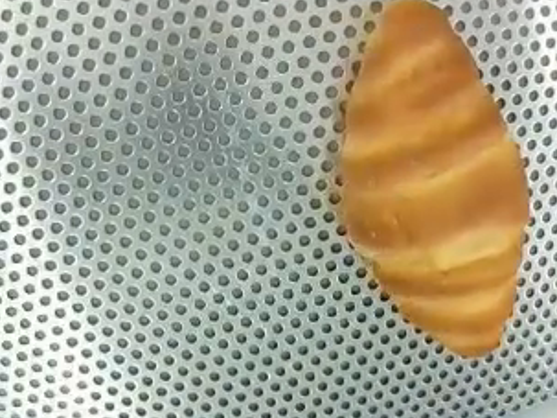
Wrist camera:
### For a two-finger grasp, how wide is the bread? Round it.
3 in

